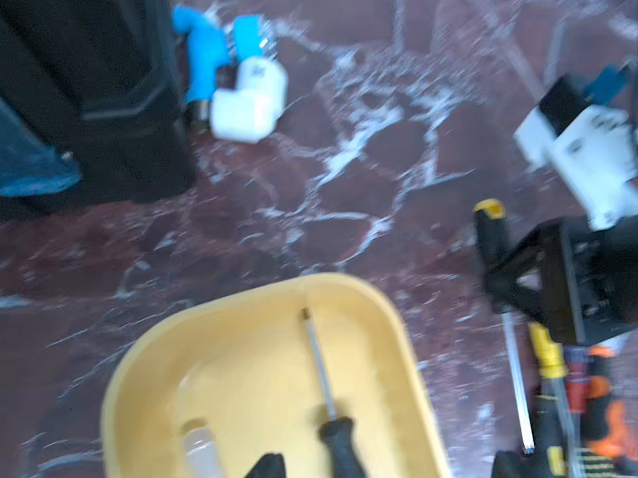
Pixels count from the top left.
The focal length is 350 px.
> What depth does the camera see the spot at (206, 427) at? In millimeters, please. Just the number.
247
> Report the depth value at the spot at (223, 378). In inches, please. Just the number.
10.2
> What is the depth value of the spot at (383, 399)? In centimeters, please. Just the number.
25.3
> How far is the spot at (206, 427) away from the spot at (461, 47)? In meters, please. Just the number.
0.411
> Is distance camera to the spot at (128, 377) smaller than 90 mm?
no
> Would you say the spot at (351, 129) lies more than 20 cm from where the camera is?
yes
